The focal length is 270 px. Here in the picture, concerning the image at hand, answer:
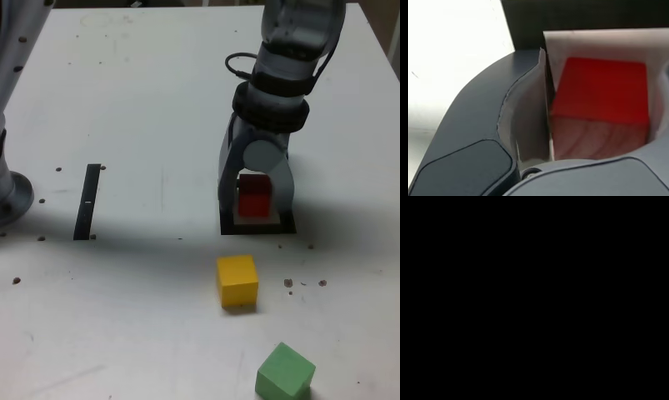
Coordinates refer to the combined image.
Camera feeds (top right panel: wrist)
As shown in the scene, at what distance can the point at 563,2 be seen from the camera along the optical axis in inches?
4.75

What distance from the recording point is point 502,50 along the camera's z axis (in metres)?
0.150

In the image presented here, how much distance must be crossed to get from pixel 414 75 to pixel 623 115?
140 mm

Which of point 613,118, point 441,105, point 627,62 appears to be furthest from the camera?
point 441,105

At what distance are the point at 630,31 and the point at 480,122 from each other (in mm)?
81

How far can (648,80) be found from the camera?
138mm

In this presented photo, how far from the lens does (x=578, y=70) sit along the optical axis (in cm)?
13.4

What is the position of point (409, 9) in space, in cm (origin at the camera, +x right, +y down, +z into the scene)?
(-6.9, -4.8, 14.4)

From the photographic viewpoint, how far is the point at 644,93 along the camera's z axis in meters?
0.120

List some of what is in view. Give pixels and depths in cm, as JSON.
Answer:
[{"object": "red cube", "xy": [600, 98], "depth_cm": 11.9}]

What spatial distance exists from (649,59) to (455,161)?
0.334 ft

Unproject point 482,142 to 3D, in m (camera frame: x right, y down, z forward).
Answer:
(-0.016, 0.012, 0.077)

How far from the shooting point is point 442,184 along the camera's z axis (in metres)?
0.069

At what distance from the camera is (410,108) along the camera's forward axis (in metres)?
0.214

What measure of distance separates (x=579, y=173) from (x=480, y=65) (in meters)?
0.115

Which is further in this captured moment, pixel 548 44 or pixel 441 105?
pixel 441 105

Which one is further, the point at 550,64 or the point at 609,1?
the point at 550,64

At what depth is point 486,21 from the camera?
0.454 ft
